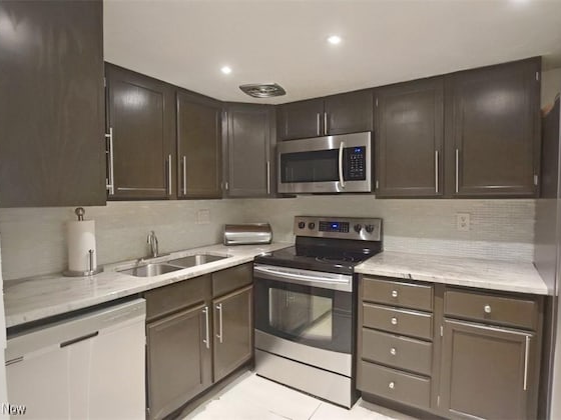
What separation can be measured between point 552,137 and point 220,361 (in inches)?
90.5

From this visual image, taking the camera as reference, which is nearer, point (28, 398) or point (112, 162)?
point (28, 398)

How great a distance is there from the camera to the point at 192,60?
1780 millimetres

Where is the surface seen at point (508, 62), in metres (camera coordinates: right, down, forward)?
(1.29, -0.84, 1.74)

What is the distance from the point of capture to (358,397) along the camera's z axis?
208cm

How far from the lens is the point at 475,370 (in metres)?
1.66

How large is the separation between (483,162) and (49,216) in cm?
255

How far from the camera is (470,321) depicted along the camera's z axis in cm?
166

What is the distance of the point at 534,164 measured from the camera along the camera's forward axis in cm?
170

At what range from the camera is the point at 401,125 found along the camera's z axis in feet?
6.88

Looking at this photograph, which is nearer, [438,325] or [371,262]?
[438,325]

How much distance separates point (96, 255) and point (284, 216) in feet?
5.08

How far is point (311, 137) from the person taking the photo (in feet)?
8.01

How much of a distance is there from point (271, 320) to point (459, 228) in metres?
1.50

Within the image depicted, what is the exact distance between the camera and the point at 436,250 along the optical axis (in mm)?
2289

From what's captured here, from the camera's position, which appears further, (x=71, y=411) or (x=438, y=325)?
(x=438, y=325)

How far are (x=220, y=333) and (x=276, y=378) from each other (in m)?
0.58

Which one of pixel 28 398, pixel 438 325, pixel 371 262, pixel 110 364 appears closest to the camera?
pixel 28 398

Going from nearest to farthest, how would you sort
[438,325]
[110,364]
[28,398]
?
[28,398]
[110,364]
[438,325]

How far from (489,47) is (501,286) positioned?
1.22 m

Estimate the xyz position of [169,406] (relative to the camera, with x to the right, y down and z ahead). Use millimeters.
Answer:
(-624, 1114, 1803)

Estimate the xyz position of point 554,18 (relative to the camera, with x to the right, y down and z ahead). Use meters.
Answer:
(1.18, -0.82, 1.31)

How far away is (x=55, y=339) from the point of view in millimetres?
1290
